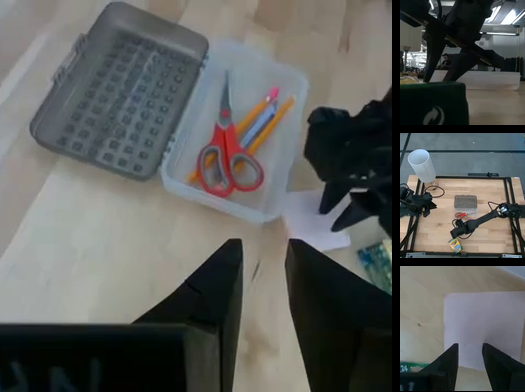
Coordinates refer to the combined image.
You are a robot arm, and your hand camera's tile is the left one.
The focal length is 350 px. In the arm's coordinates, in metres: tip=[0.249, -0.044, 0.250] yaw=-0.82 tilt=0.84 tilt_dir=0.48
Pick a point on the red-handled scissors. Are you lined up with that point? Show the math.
Red-handled scissors: at (230, 147)
Going straight down, the gripper lands at: (165, 333)
Gap right in the picture: about 0.060 m
Gap up in the picture: about 0.212 m
Picture right, in the arm's axes = (cos(yaw), sin(yaw)) = (cos(-0.82), sin(-0.82)) = (0.682, -0.731)
Picture up, in the arm's axes = (-sin(yaw), cos(yaw)) = (0.731, 0.682)
Move = gap right * picture right + gap up * picture up = 0.060 * (0.682, -0.731) + 0.212 * (0.731, 0.682) = (0.196, 0.101) m
Goal = tip + move = (0.249, -0.044) + (0.196, 0.101) = (0.445, 0.057) m
Length of the move = sqrt(0.196^2 + 0.101^2) = 0.220 m
Lined up (within 0.02 m)? 0.220 >= 0.02, so no
